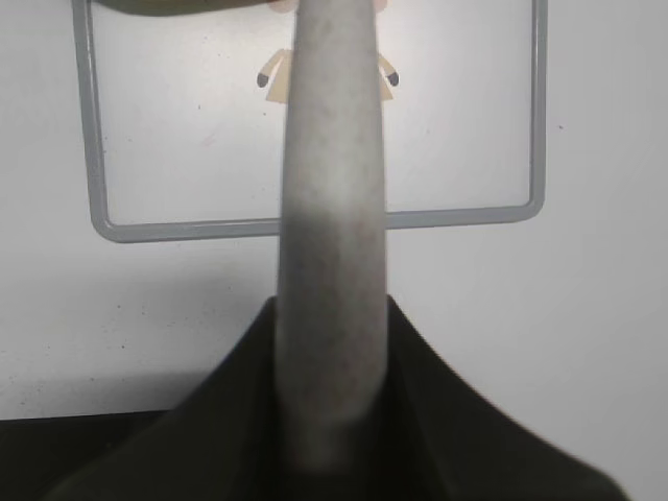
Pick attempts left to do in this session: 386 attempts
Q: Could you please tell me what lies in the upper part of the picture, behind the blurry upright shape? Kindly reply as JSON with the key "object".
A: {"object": "white panel with a grey rounded border and a printed figure"}
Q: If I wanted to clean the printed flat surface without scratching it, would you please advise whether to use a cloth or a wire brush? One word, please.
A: Cloth
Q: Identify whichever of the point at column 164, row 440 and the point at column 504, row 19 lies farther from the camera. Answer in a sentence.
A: Of the point at column 164, row 440 and the point at column 504, row 19, the one sitting further away is the point at column 504, row 19.
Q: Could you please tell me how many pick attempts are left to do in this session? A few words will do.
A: 386 attempts left
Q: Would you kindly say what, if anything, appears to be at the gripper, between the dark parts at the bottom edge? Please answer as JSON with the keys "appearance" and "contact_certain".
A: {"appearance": "long, blurry, pale grey rod-like shape", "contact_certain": false}
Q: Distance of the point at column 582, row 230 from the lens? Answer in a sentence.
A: The distance from the camera to the point at column 582, row 230 is 268 millimeters.
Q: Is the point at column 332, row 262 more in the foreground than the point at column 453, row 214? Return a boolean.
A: True
